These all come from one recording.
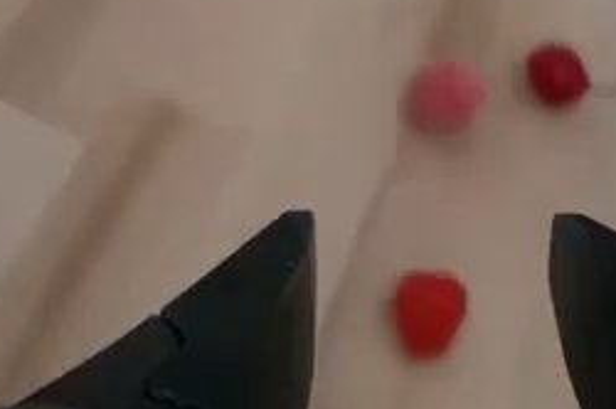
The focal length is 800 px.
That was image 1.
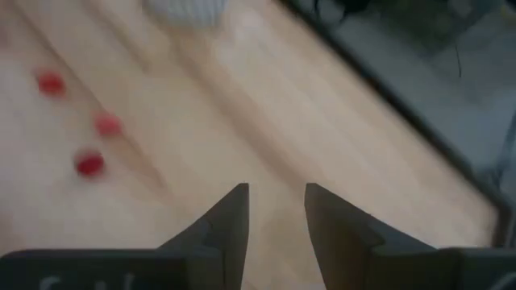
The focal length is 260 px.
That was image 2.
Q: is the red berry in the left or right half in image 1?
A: right
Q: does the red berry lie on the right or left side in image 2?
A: left
